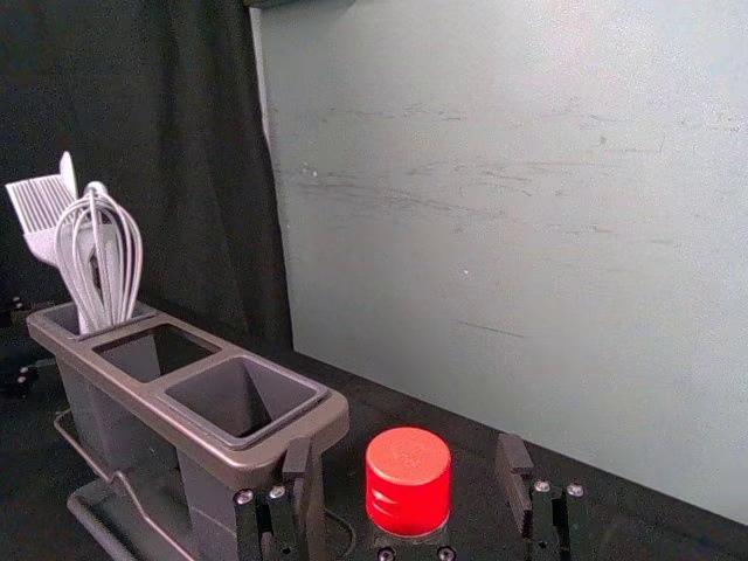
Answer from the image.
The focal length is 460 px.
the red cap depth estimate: 15.1 cm
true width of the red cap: 2.7 cm
